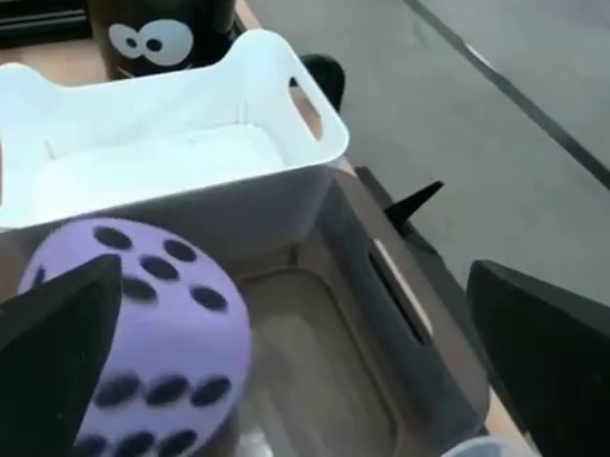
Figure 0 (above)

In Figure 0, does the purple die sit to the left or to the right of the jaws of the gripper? Left
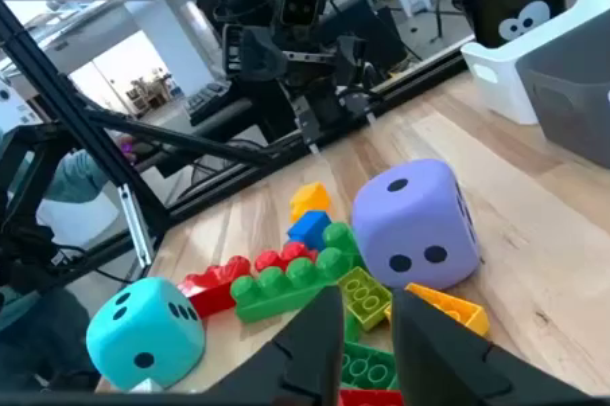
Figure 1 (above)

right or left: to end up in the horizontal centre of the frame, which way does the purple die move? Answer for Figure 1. Left
